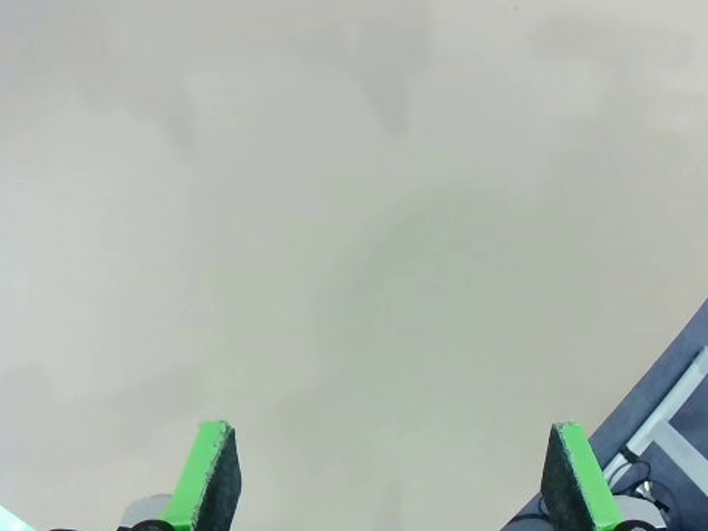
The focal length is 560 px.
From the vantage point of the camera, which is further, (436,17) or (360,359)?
(360,359)

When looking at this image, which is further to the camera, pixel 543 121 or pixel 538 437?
pixel 538 437

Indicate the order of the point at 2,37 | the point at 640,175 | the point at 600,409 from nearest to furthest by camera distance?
the point at 2,37 → the point at 640,175 → the point at 600,409

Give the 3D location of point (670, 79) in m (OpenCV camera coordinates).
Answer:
(0.164, -0.101, 0.252)

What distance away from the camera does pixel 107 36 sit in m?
0.231

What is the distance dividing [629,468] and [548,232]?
1.351m

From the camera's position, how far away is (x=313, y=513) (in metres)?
0.298

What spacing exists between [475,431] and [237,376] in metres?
0.131

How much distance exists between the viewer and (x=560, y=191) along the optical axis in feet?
0.865

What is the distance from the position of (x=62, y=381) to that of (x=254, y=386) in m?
0.106

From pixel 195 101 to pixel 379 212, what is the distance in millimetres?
100

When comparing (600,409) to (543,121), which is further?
(600,409)

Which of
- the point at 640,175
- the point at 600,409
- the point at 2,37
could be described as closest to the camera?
the point at 2,37

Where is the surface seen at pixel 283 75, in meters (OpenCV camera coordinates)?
(-0.032, -0.086, 0.242)

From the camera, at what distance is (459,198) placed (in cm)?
26.1

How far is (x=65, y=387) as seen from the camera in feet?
0.882

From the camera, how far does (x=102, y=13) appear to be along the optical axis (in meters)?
0.228

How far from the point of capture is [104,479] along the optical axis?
28.3 centimetres

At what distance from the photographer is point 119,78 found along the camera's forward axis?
23.6 cm

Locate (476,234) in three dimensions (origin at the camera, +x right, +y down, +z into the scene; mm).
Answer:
(59, -15, 266)

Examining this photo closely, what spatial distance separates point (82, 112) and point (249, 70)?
0.270 feet

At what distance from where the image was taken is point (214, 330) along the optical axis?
0.268 meters

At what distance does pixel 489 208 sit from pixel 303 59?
0.112m
